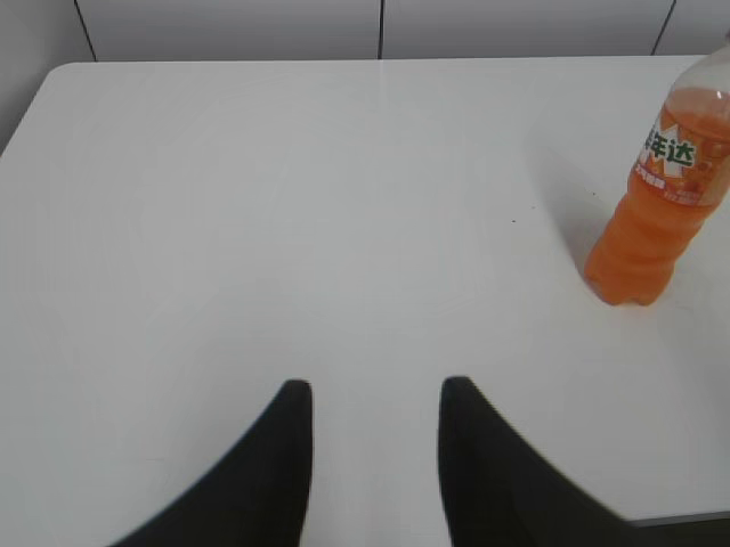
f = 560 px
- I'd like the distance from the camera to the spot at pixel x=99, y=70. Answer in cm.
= 64.6
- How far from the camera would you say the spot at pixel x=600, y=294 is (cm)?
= 41.9
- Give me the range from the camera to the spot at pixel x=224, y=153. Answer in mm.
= 538
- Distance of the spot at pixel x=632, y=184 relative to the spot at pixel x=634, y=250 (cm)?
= 4.7
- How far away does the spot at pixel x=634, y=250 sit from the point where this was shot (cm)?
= 38.5
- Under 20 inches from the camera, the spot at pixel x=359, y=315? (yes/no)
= Yes.
